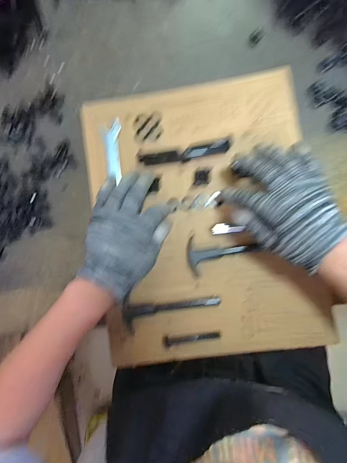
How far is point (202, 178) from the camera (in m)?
0.34
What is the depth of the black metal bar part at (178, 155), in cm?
33.9
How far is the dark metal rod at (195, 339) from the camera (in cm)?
31.8
